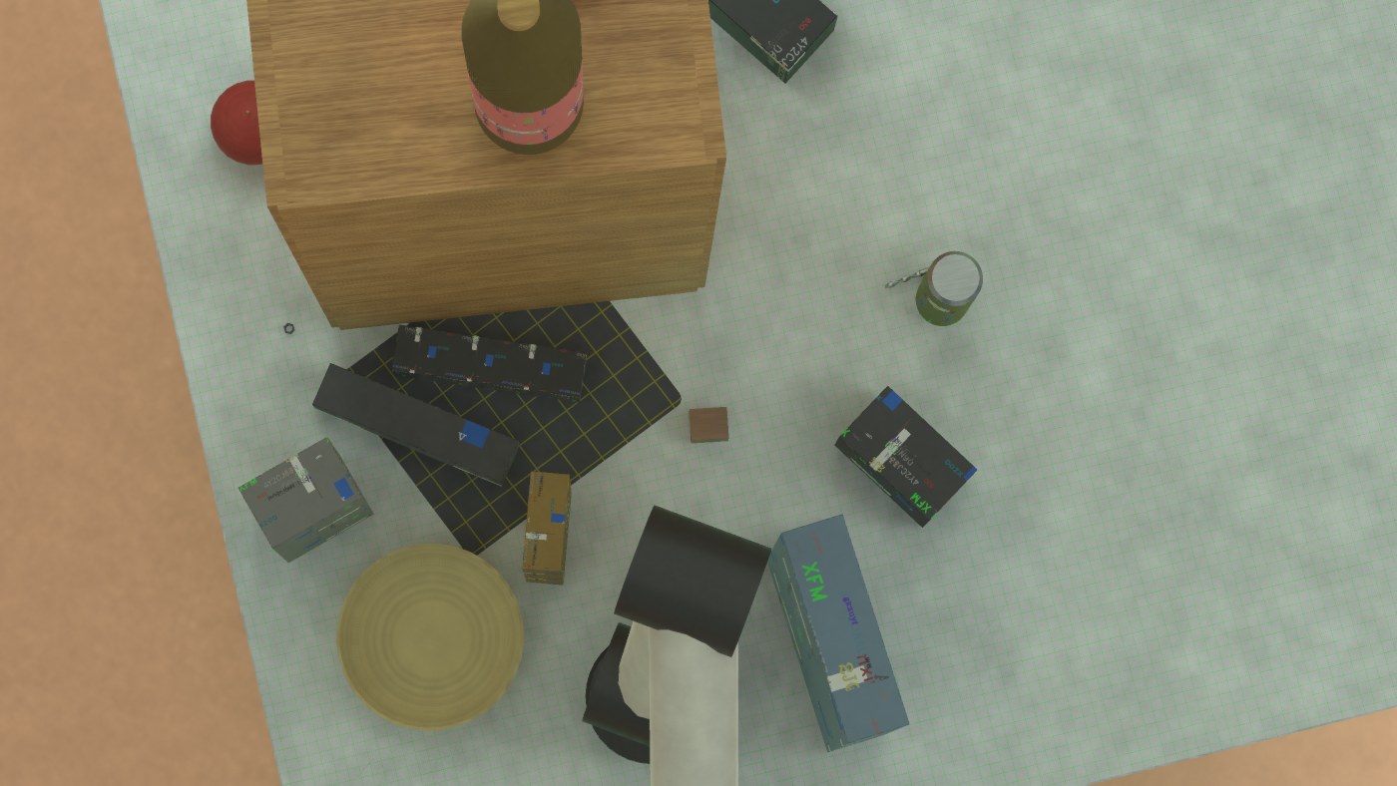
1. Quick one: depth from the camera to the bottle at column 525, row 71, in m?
2.46
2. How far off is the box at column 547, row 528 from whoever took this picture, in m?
3.13
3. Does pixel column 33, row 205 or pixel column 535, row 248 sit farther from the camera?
pixel column 33, row 205
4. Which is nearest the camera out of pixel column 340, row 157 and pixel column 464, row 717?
pixel column 340, row 157
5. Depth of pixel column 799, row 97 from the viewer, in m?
3.36
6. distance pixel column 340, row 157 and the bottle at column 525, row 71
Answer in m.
0.29
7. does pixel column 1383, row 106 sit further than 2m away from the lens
Yes.
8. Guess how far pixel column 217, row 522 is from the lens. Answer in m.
4.21
